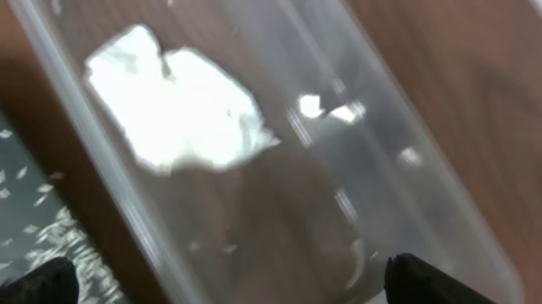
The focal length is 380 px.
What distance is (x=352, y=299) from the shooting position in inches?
10.55

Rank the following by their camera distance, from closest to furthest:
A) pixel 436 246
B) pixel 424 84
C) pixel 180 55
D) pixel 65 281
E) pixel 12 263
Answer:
pixel 65 281 → pixel 12 263 → pixel 180 55 → pixel 436 246 → pixel 424 84

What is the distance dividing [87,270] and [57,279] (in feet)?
0.523

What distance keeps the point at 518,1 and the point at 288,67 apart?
0.251 m

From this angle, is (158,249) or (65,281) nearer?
(65,281)

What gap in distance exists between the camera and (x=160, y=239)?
0.237 metres

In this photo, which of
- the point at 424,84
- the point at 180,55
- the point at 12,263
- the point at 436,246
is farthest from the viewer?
the point at 424,84

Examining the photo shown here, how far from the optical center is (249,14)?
0.861ft

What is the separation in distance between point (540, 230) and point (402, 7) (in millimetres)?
209

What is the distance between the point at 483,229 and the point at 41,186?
0.316m

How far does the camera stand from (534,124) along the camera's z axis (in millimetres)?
342

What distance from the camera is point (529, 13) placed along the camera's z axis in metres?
0.365

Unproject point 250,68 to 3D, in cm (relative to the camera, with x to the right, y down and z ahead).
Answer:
(-1.5, -6.0, 27.3)

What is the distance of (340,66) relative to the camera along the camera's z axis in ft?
0.683

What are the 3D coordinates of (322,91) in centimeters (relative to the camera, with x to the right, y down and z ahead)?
(3.1, -3.7, 23.6)

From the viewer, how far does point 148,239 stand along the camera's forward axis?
23.5cm

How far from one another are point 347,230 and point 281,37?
14.0cm

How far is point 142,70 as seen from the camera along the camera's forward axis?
241mm

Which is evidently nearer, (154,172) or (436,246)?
(154,172)

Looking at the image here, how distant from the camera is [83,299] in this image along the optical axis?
0.217m

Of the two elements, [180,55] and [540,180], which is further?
[540,180]

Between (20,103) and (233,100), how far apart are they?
0.137 m

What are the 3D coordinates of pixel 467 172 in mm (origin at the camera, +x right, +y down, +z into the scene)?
(152, 16, 315)
